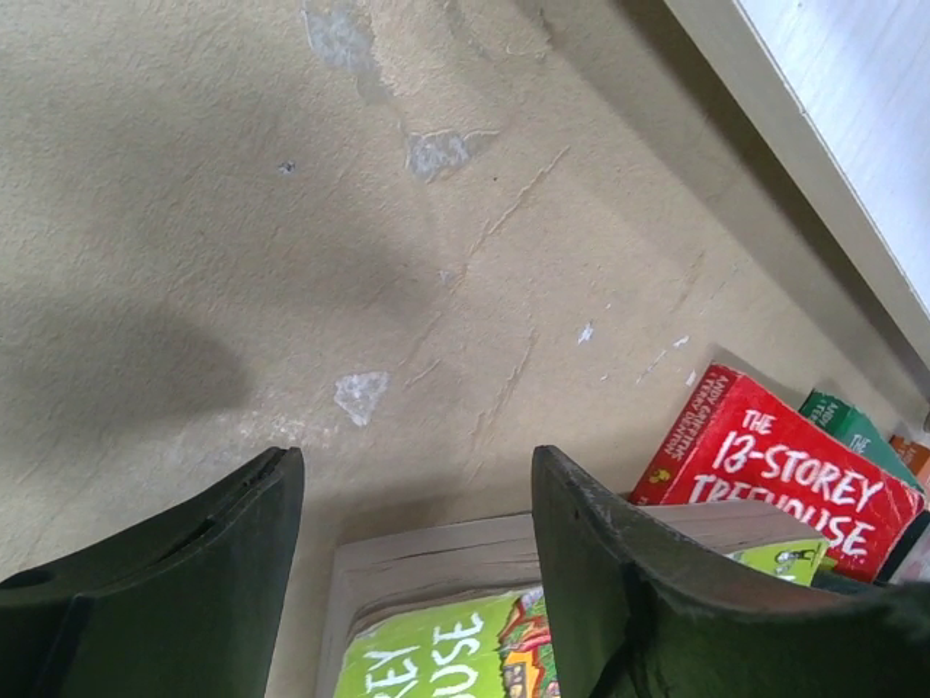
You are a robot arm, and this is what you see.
Seen from the wrist camera, the red Treehouse book @ (744, 451) is offset from the fingertips by 13.6cm right.
Looking down the gripper's axis, the fingertips are behind the red Treehouse book @ (744, 451) by 6.9cm.
